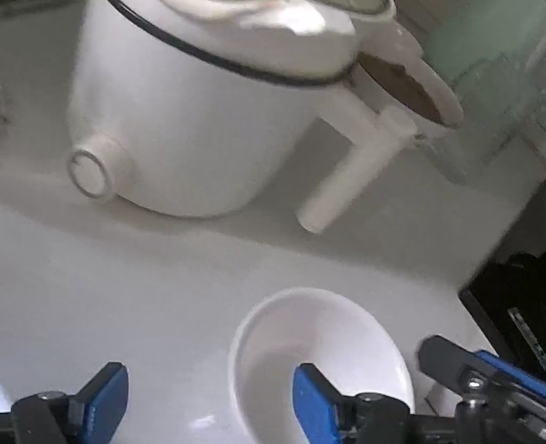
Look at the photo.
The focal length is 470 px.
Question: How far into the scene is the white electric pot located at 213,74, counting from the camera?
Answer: 22.9 cm

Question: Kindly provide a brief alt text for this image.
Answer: Robot gripper near white kitchenware

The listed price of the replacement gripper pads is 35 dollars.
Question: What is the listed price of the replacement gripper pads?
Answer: 35 dollars

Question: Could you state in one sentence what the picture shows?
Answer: The picture shows black and blue gripper parts near a round white vessel, with a large white pot-like appliance behind it on a pale surface.

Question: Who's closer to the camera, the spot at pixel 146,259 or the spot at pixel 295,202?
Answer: The spot at pixel 146,259

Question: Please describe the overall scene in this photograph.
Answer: A large white pot-like appliance with a dark band near its top stands on a pale surface, with a round white vessel in front of it. Black and blue gripper parts are visible along the lower edge. A container with brown contents and a clear, glass-like object appear towards the upper right.

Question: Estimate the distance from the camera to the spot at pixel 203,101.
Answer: 24.4 cm

